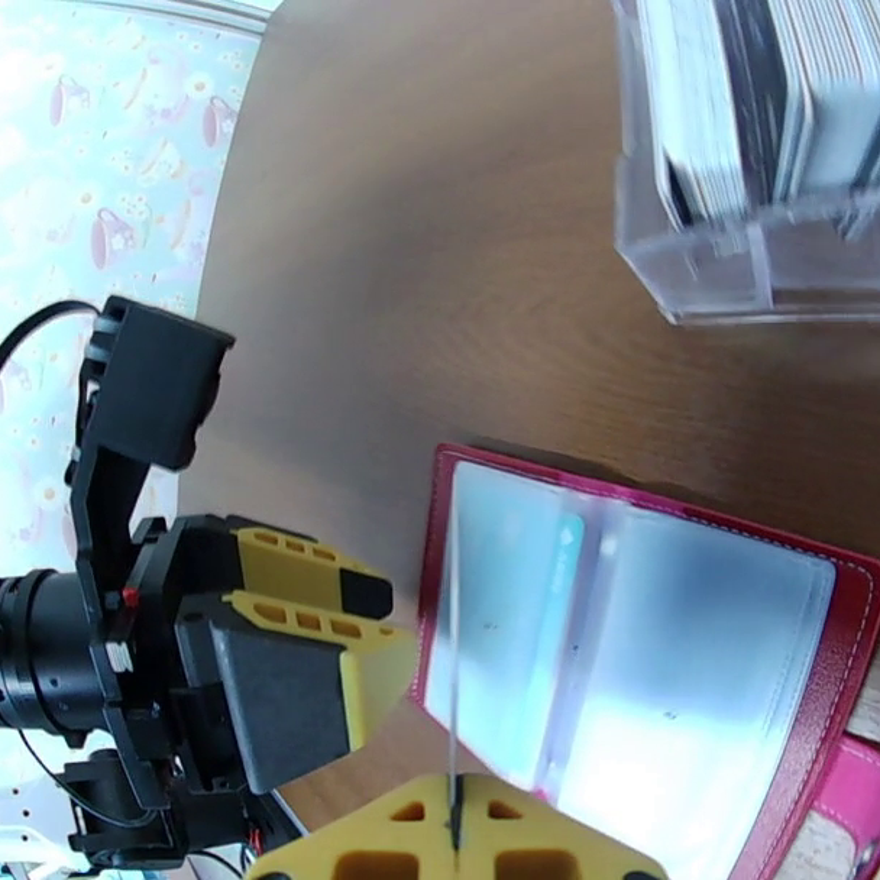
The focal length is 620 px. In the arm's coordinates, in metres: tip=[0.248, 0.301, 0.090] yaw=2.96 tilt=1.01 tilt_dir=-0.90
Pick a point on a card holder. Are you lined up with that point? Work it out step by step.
Card holder: at (657, 650)
Where the gripper would land if lowered vertically: (713, 694)
Error right in the image ≈ -0.017 m
Error up in the image ≈ 0.010 m
Image right, in the arm's axes = (cos(yaw), sin(yaw)) = (cos(2.96), sin(2.96)) = (-0.984, 0.181)
Image up, in the arm's axes = (-sin(yaw), cos(yaw)) = (-0.181, -0.984)
Move = error right * image right + error up * image up = -0.017 * (-0.984, 0.181) + 0.010 * (-0.181, -0.984) = (0.015, -0.013) m
New position = tip + move = (0.248, 0.301) + (0.015, -0.013) = (0.263, 0.288) m
Distance to move = sqrt(0.015^2 + (-0.013)^2) = 0.01985 m
Lined up (within 0.02 m)? 0.01985 < 0.02, so yes
